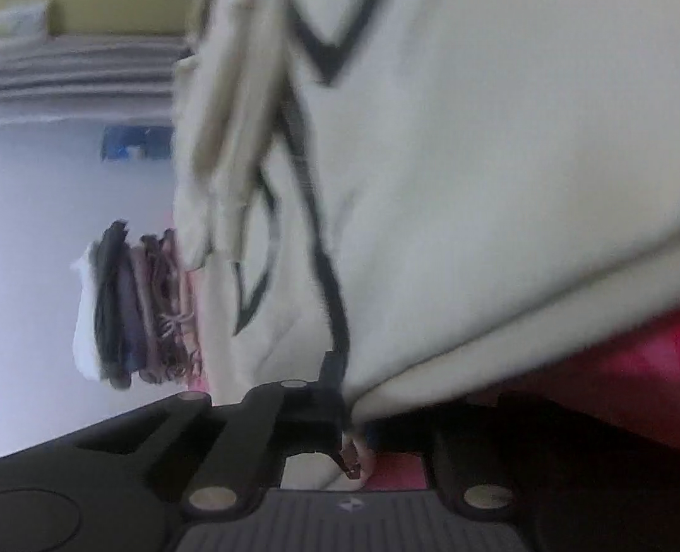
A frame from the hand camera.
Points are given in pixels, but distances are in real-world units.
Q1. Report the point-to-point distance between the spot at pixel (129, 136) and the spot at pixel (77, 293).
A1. Around 0.6 m.

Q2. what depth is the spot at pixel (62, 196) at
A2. Around 1.5 m.

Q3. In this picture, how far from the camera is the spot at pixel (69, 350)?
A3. Around 1.4 m.

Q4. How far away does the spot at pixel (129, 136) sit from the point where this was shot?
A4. Around 1.5 m.

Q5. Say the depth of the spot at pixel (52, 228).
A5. Around 1.4 m.

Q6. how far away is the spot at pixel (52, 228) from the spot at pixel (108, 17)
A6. Around 0.8 m.

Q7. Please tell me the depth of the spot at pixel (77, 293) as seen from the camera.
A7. Around 1.4 m.

